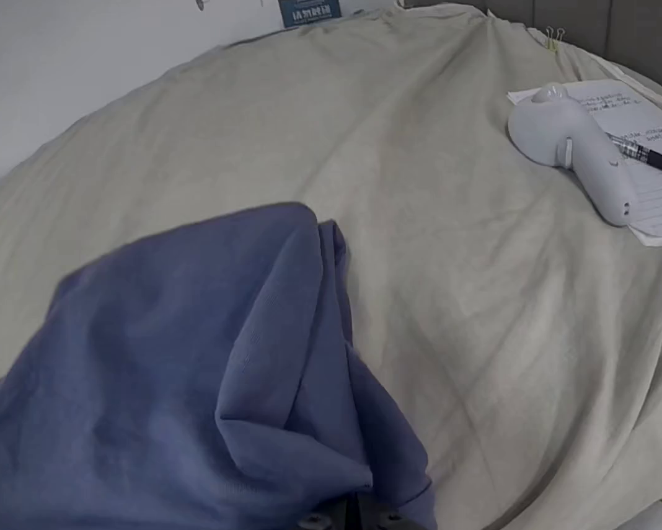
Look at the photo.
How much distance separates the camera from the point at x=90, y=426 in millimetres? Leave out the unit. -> 145
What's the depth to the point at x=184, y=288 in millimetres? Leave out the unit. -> 186
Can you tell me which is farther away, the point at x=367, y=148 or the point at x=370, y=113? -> point at x=370, y=113
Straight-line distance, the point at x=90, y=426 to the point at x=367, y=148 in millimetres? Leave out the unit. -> 249
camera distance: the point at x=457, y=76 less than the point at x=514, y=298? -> no
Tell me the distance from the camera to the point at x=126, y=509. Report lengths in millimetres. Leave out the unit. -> 117
